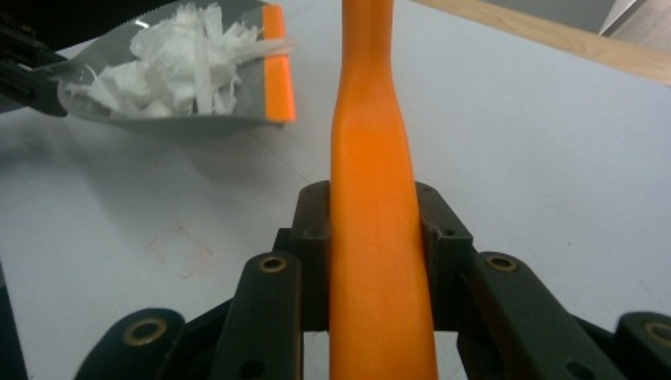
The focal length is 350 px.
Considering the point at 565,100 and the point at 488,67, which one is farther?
the point at 488,67

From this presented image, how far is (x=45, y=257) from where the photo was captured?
23.8 centimetres

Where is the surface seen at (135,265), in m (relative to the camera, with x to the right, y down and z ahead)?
(-0.134, 0.051, 0.229)

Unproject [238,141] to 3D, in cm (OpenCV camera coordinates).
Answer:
(-8.5, -4.2, 30.1)

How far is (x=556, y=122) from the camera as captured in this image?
0.29m

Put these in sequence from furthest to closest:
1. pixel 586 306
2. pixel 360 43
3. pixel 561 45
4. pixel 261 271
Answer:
pixel 561 45 → pixel 586 306 → pixel 360 43 → pixel 261 271

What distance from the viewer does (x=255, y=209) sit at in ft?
0.83

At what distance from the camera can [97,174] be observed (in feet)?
0.94

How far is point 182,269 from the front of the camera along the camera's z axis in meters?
0.23

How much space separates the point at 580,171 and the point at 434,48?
200 mm

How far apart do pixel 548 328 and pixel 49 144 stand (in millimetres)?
403

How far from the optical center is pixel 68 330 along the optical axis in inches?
8.04

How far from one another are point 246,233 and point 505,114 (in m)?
0.24

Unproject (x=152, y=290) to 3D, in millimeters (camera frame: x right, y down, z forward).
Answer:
(-115, 64, 217)

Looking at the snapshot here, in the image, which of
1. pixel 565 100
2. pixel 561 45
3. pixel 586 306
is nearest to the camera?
pixel 586 306

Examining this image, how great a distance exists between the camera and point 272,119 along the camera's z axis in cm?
19.1

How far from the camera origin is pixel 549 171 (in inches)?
9.99

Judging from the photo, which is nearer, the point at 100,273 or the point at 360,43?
the point at 360,43

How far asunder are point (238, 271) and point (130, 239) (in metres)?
0.09

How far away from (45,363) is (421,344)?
0.23 meters

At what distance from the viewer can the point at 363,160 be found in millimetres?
95

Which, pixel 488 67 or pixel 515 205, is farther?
pixel 488 67
